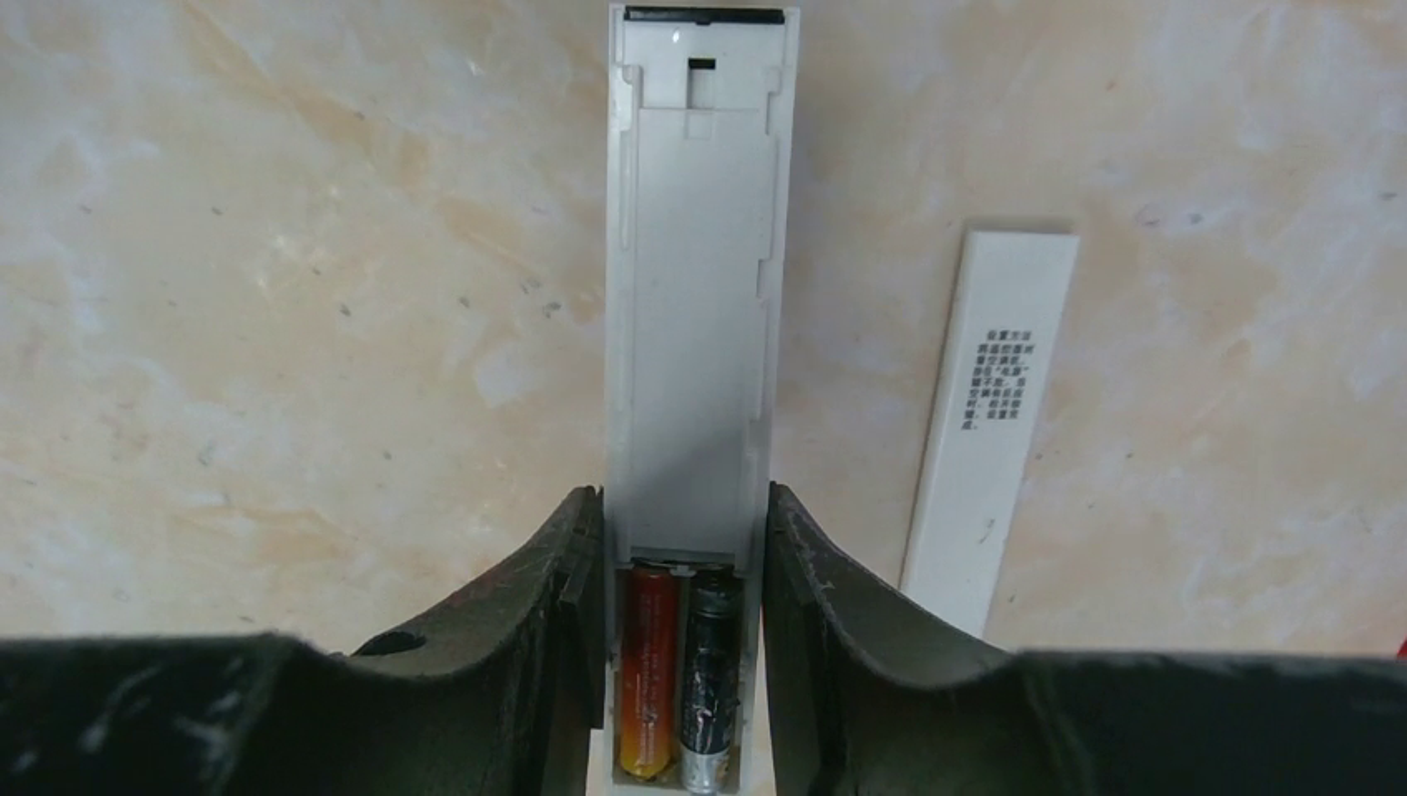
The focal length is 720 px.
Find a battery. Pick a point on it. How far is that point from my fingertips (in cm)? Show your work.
Where the fingertips would meet: pixel (684, 501), depth ≈ 14.9 cm
Battery: pixel (715, 592), depth ≈ 12.9 cm
Ahead = object depth - fingertip depth = 12.9 - 14.9 = -2.0 cm
Right of the fingertips ≈ 0.6 cm
Down from the fingertips ≈ 1.4 cm
Straight-line distance = √(ahead² + right² + down²) = √((-2.0)² + 0.6² + 1.4²) = 2.5 cm
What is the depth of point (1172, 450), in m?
0.20
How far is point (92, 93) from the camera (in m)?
0.14
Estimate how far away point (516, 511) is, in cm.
18.3
